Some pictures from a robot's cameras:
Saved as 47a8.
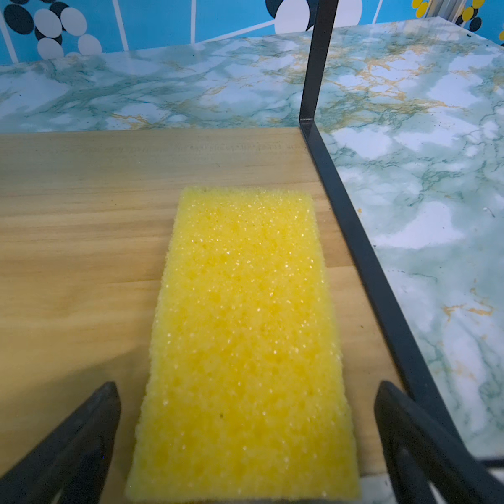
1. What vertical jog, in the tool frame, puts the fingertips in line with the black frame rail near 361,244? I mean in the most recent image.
Up by 1.4 centimetres
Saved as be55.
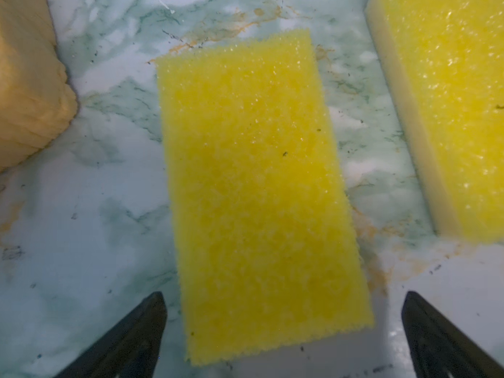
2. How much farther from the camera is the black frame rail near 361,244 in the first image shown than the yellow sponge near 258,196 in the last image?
5.8 centimetres
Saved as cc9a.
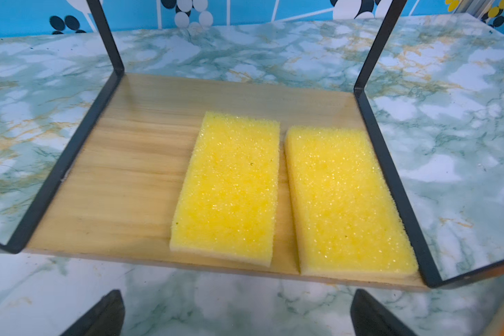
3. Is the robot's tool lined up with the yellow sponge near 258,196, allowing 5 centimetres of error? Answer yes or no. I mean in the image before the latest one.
Yes
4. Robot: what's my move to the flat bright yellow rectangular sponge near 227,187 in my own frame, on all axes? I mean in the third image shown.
Left by 0.5 centimetres, up by 0.0 centimetres, forward by 8.4 centimetres
